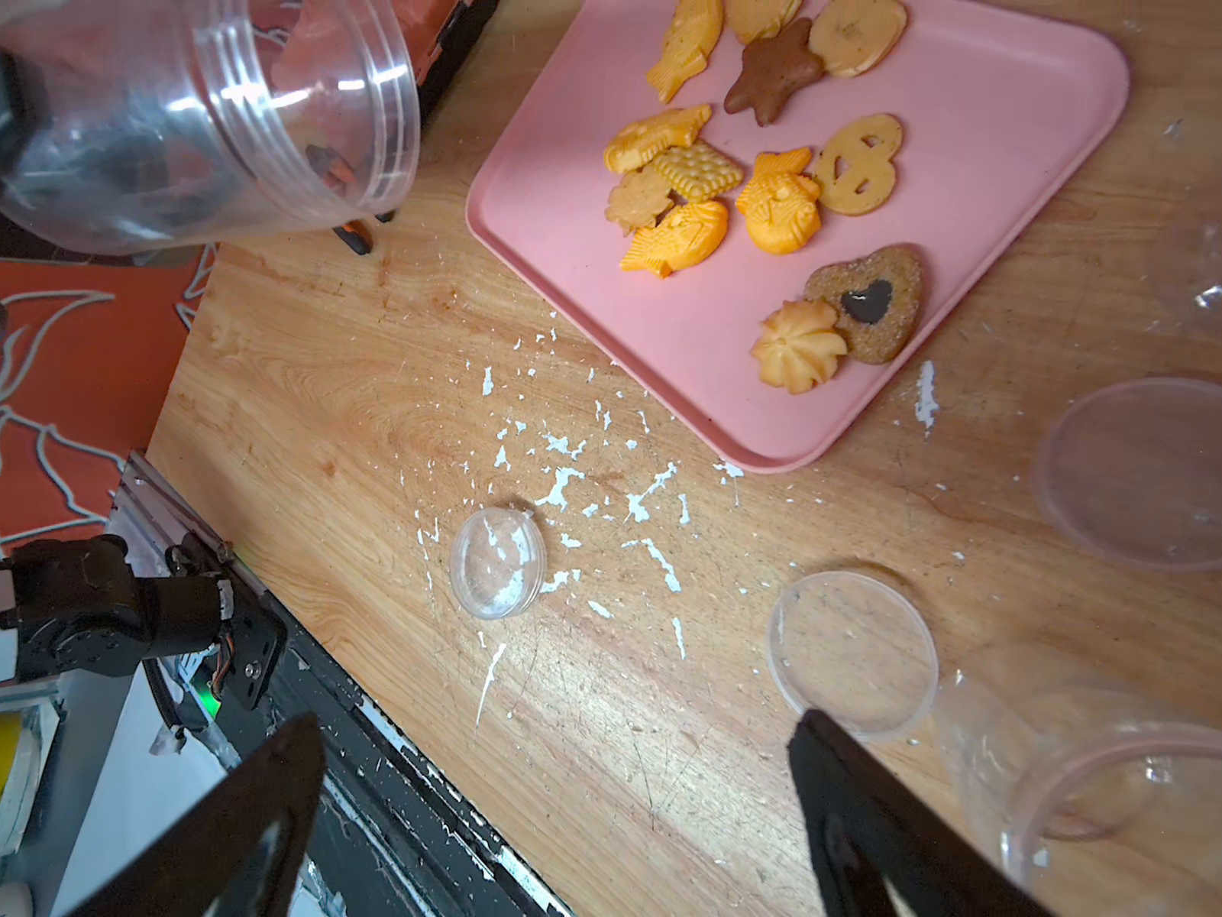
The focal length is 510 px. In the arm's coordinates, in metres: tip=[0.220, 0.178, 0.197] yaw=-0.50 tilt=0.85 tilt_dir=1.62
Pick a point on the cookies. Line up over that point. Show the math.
Cookies: pixel (753, 183)
Where the gripper would land: (756, 642)
Offset right in the picture ≈ 0.018 m
Offset up in the picture ≈ 0.222 m
Picture right, in the arm's axes = (cos(yaw), sin(yaw)) = (cos(-0.50), sin(-0.50)) = (0.878, -0.479)
Picture up, in the arm's axes = (-sin(yaw), cos(yaw)) = (0.479, 0.878)
Move = offset right × picture right + offset up × picture up = 0.018 × (0.878, -0.479) + 0.222 × (0.479, 0.878) = (0.122, 0.186) m
Goal = tip + move = (0.220, 0.178) + (0.122, 0.186) = (0.342, 0.364) m
Distance to move = √(0.122² + 0.186²) = 0.222 m
Lined up to begin with (within 0.02 m)? 0.222 ≥ 0.02, so no
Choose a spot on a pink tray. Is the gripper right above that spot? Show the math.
Pink tray: pixel (633, 333)
Where the gripper would land: (756, 642)
Offset right in the picture ≈ -0.058 m
Offset up in the picture ≈ 0.162 m
Picture right, in the arm's axes = (cos(yaw), sin(yaw)) = (cos(-0.50), sin(-0.50)) = (0.878, -0.479)
Picture up, in the arm's axes = (-sin(yaw), cos(yaw)) = (0.479, 0.878)
Move = offset right × picture right + offset up × picture up = -0.058 × (0.878, -0.479) + 0.162 × (0.479, 0.878) = (0.027, 0.170) m
Goal = tip + move = (0.220, 0.178) + (0.027, 0.170) = (0.247, 0.348) m
Distance to move = √(0.027² + 0.170²) = 0.172 m
Lined up (within 0.02 m)? 0.172 ≥ 0.02, so no
